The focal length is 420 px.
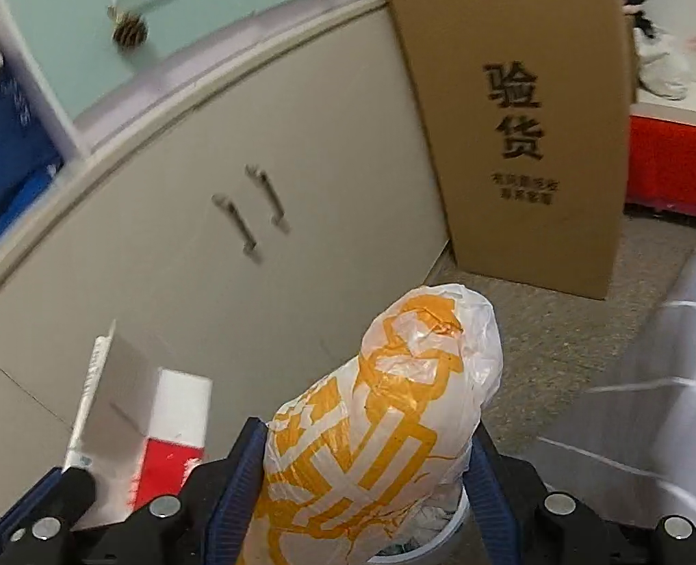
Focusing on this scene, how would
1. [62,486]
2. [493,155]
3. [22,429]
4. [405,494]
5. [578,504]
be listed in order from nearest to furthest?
[578,504] < [405,494] < [62,486] < [22,429] < [493,155]

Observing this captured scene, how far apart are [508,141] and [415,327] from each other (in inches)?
32.85

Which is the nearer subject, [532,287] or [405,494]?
[405,494]

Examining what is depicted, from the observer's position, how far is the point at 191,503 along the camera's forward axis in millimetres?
78

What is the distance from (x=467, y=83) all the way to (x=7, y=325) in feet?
2.809

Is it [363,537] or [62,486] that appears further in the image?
[62,486]

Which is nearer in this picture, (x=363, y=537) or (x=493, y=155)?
(x=363, y=537)

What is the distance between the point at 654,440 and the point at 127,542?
0.161 m

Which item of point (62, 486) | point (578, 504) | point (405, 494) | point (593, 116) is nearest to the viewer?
point (578, 504)

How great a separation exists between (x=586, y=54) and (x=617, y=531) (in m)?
0.784

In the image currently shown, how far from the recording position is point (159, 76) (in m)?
0.530

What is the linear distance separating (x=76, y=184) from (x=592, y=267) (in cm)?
102.6

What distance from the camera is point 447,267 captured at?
1.197 metres

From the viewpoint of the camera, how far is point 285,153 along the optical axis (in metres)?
0.623

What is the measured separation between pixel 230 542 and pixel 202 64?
0.683 meters

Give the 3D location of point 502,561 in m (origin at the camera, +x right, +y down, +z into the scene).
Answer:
(0.031, 0.055, 0.066)

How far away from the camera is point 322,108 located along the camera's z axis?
0.668 m

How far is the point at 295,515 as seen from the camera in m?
0.100

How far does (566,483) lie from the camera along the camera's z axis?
0.228m

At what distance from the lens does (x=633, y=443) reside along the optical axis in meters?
0.137

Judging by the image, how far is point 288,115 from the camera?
613mm

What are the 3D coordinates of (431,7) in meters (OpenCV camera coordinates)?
(0.153, -0.532, 0.673)

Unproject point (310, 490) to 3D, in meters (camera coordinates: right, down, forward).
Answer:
(-0.010, 0.052, 0.097)
